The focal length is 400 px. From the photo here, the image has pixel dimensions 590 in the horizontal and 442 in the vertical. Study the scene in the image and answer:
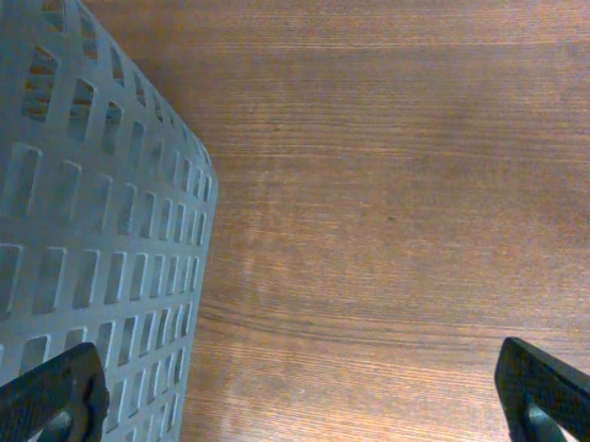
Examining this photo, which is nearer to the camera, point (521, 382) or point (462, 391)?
point (521, 382)

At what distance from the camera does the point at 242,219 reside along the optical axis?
37.7cm

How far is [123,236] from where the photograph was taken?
0.715 feet

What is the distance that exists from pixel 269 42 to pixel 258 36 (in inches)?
0.57

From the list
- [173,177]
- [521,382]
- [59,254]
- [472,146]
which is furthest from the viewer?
[472,146]

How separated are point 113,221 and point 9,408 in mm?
150

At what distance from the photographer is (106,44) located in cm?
19.2

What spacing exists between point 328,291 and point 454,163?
156 millimetres

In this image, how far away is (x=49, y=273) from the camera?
16.4 centimetres

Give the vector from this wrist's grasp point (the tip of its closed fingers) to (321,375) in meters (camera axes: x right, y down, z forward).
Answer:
(0.022, 0.099, 0.247)

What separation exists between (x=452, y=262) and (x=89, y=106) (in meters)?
0.285

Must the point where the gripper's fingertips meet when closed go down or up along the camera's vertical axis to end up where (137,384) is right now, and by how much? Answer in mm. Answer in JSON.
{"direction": "down", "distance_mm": 68}

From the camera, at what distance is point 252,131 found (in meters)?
0.388

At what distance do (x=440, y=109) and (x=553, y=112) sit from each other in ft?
0.303

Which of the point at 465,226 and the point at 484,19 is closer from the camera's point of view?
the point at 465,226

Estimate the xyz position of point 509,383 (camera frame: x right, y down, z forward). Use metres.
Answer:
(0.048, 0.037, 0.088)

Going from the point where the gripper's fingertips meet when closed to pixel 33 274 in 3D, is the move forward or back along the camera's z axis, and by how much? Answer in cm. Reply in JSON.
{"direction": "forward", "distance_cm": 6.0}

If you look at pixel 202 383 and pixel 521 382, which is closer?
pixel 521 382

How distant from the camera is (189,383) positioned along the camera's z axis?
36.5 centimetres

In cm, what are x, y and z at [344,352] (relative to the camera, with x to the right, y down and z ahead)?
(4.3, 11.3, 34.0)

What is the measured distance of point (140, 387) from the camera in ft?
0.832

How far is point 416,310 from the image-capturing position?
33.3cm

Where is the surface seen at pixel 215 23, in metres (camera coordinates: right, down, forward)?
(-0.082, -0.205, 0.415)

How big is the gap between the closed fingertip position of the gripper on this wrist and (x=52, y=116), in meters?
0.137

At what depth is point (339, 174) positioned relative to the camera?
36.4 centimetres

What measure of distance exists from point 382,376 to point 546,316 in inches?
5.48

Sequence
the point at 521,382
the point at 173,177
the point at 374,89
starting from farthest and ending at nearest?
the point at 374,89
the point at 173,177
the point at 521,382
